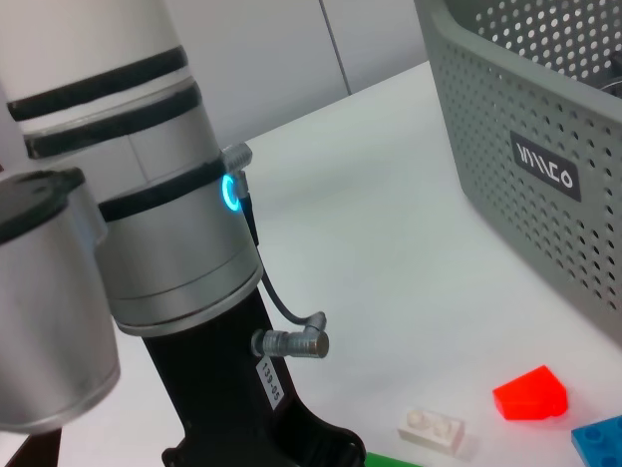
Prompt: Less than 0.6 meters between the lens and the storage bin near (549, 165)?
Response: yes

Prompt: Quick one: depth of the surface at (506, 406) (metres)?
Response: 0.307

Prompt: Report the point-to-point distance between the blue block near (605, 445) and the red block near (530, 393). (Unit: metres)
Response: 0.040

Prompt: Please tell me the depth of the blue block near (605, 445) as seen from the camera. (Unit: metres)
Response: 0.278

